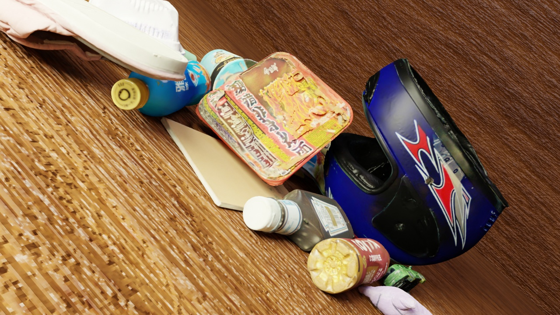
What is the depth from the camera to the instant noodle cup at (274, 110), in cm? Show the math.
Edges: (235, 74), (315, 155)
True size across the view ~ 16.5 cm
Size in pixels = sqrt((315 - 235)**2 + (155 - 74)**2) = 114 px
Focal length ~ 400 px
Distance from the camera = focal length * true size / size in pixels = 400 * 16.5 / 114 = 57.9 cm
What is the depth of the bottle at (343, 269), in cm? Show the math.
Edges: (307, 265), (389, 265)
True size across the view ~ 10.1 cm
Size in pixels = 389 - 307 = 82 px
Distance from the camera = focal length * true size / size in pixels = 400 * 10.1 / 82 = 49.3 cm
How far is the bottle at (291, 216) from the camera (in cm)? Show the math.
Edges: (251, 198), (351, 237)
True size across the view ~ 13.2 cm
Size in pixels = sqrt((351 - 251)**2 + (237 - 198)**2) = 107 px
Distance from the camera = focal length * true size / size in pixels = 400 * 13.2 / 107 = 49.3 cm
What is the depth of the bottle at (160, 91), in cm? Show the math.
Edges: (112, 100), (210, 81)
True size across the view ~ 12.1 cm
Size in pixels = sqrt((210 - 112)**2 + (100 - 81)**2) = 100 px
Distance from the camera = focal length * true size / size in pixels = 400 * 12.1 / 100 = 48.4 cm
